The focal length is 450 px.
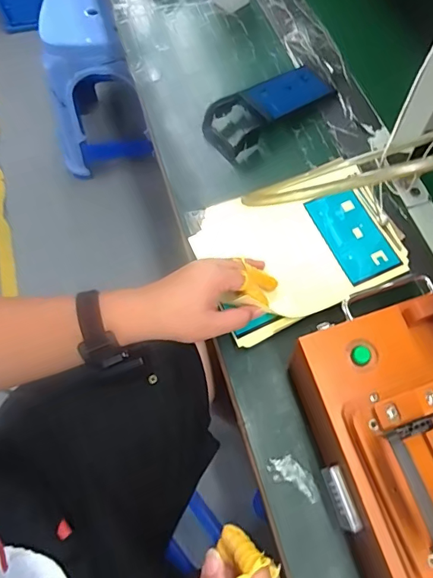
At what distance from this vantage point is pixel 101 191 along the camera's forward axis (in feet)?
4.98

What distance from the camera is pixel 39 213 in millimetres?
1557

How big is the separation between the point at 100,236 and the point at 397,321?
1.33 meters

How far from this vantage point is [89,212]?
5.105ft

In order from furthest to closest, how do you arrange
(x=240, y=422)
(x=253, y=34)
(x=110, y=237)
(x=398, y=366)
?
(x=110, y=237), (x=253, y=34), (x=240, y=422), (x=398, y=366)

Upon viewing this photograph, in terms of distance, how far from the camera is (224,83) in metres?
0.71

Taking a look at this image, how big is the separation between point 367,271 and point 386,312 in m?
0.12

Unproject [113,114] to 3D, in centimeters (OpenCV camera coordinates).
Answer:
(-38.6, -66.8, 167.8)

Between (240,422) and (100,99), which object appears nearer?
(240,422)

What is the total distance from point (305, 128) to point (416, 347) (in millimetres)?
399

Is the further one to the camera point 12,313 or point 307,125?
point 307,125

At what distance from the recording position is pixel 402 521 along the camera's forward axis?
13.41 inches

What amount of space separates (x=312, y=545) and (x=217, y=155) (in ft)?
1.60

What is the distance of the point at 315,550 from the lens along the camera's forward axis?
463 mm

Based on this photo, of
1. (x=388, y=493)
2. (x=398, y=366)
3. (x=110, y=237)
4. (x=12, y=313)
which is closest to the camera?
(x=388, y=493)

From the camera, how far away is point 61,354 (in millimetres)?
460

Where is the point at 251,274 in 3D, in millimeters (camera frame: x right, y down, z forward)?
(41, -20, 501)

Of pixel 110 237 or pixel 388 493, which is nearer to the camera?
pixel 388 493

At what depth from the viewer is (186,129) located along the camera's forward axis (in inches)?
26.81

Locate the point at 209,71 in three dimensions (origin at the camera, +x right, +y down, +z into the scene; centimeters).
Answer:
(-1.1, -36.6, 71.6)

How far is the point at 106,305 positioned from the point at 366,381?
0.26 metres

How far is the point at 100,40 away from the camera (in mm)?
1106

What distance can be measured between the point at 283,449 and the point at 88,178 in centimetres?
124.0
